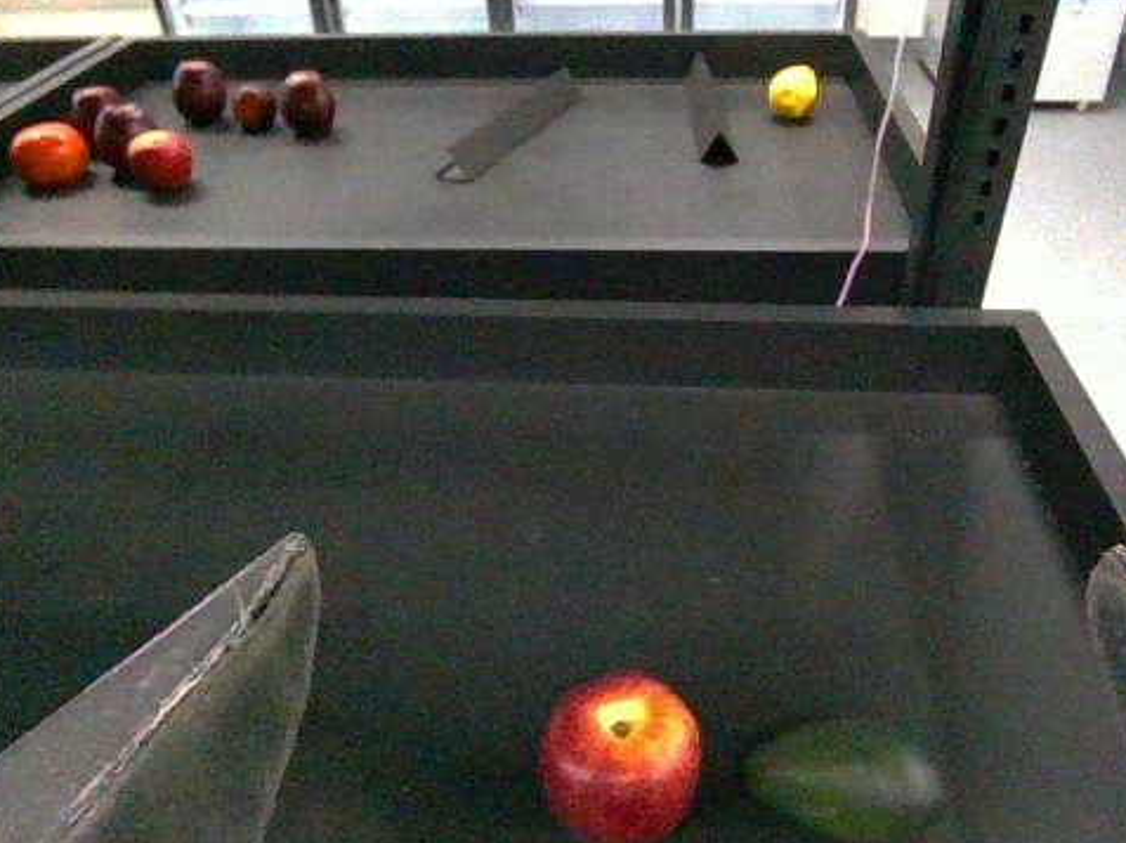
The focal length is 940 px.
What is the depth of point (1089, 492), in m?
0.64
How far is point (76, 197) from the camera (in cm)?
115.7
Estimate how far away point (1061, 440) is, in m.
0.69
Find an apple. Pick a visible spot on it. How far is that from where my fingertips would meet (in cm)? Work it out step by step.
Where the fingertips would meet: at (699, 576), depth ≈ 10.0 cm
Apple: at (619, 756), depth ≈ 44.8 cm
Forward = object depth - fingertip depth = 44.8 - 10.0 = 34.8 cm
Right of the fingertips ≈ -1.1 cm
Down from the fingertips ≈ 16.5 cm
Straight-line distance = √(forward² + right² + down²) = √(34.8² + (-1.1)² + 16.5²) = 38.5 cm
